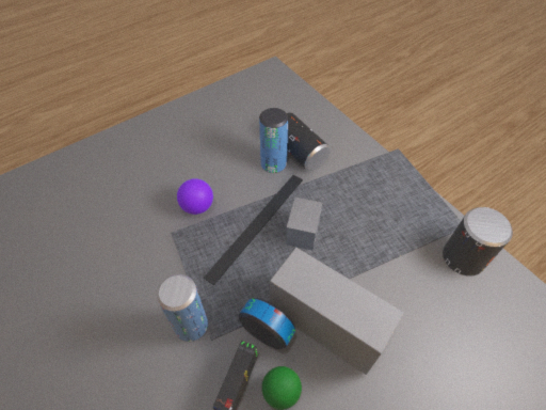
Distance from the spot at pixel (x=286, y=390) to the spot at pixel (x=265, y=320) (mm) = 95
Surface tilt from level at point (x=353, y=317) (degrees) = 0
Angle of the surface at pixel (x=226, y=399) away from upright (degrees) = 89
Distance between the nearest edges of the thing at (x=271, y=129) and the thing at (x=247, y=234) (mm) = 25
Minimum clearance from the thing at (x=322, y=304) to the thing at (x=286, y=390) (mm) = 64
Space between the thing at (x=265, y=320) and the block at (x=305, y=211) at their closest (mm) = 138
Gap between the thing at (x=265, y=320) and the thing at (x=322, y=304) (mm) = 15
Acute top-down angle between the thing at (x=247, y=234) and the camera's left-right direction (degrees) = 55
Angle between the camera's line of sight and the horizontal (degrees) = 54
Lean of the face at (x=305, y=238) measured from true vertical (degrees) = 0
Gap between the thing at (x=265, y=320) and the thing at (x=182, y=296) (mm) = 52
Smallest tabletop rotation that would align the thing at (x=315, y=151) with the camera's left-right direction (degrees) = 54
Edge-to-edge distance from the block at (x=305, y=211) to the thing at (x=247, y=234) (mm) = 32
